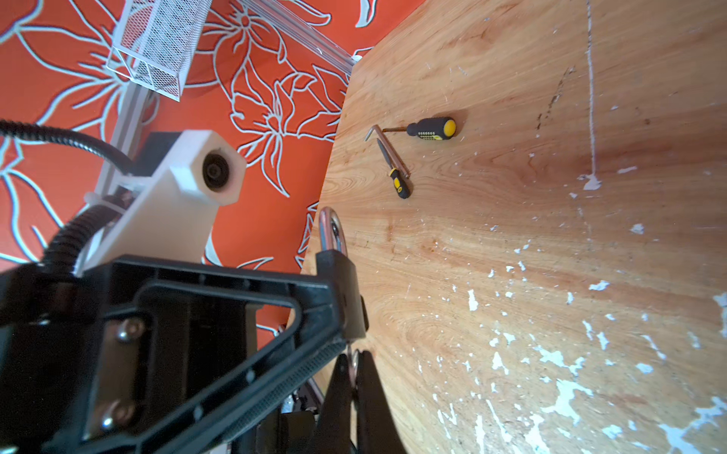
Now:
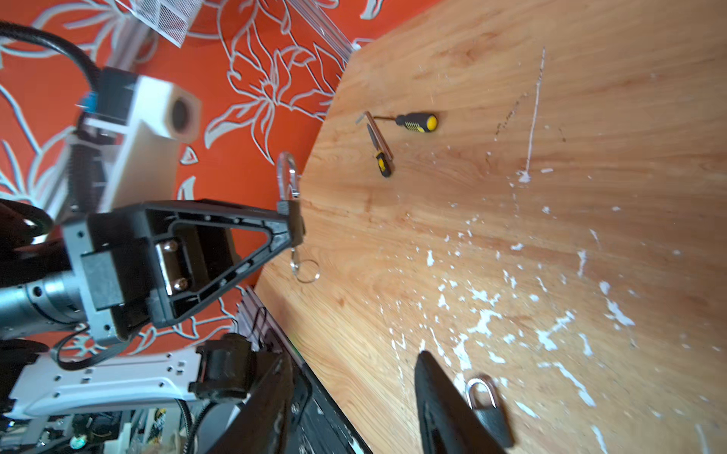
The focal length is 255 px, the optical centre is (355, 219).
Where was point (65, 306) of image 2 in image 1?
moved
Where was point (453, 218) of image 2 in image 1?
[496, 246]
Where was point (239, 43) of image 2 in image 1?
[237, 83]
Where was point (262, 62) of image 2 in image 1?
[263, 96]
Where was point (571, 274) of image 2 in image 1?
[707, 333]
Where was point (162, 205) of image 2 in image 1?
moved
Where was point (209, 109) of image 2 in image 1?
hidden
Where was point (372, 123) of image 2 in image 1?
[382, 137]
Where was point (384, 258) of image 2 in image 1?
[415, 298]
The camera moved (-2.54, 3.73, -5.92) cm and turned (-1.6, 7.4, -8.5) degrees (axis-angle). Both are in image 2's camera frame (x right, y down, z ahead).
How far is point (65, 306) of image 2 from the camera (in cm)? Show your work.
Same point in image 1: it moved, so can't triangulate
Estimated depth ≈ 15.2 cm
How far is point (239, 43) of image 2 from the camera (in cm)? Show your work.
Same point in image 1: (237, 83)
Lens distortion: small, but non-square pixels can throw off triangulation
Estimated depth ≈ 63.5 cm
